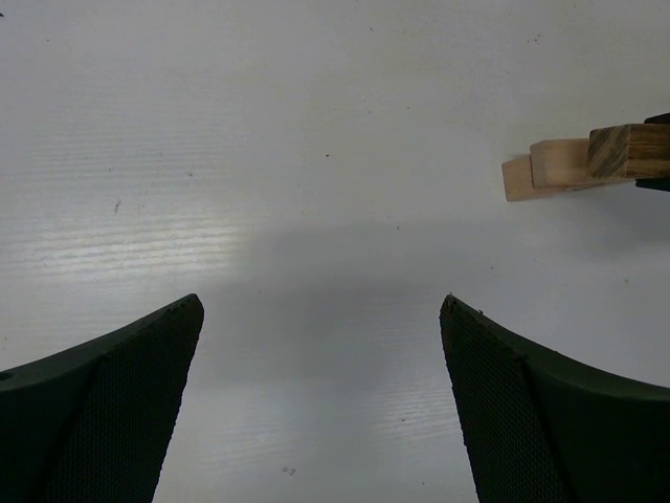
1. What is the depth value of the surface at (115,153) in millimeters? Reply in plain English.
261 millimetres, roughly.
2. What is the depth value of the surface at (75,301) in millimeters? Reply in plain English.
257 millimetres, roughly.
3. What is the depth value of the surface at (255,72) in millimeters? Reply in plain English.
278 millimetres, roughly.
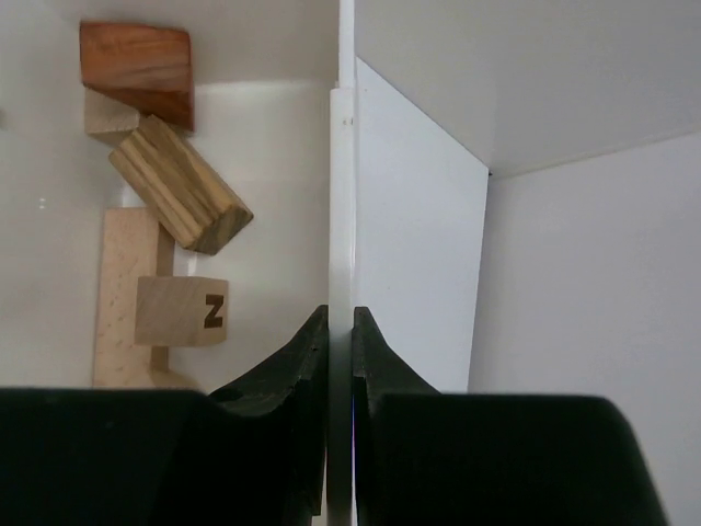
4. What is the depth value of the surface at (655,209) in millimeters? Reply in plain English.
438 millimetres, roughly.
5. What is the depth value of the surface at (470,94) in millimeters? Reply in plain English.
444 millimetres, roughly.
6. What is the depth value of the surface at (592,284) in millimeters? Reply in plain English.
461 millimetres, roughly.
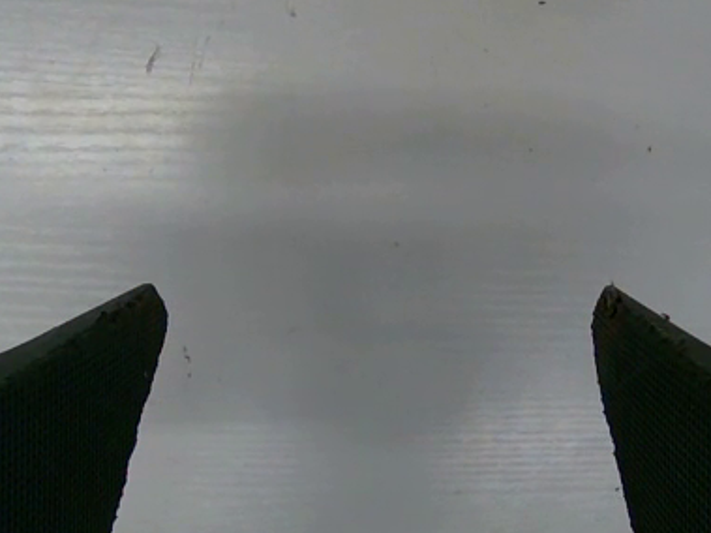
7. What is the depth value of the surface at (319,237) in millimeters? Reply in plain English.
266 millimetres, roughly.
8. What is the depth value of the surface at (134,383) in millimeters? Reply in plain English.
141 millimetres, roughly.
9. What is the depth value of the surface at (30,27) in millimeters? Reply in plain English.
239 millimetres, roughly.
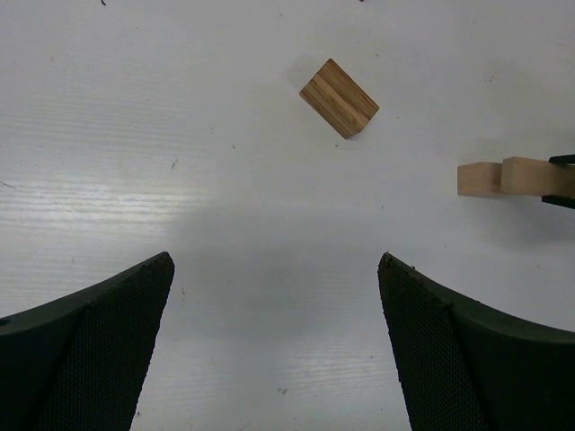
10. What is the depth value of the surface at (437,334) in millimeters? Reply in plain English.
91 millimetres, roughly.
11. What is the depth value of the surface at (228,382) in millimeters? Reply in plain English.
290 millimetres, roughly.
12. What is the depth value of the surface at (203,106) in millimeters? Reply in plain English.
288 millimetres, roughly.
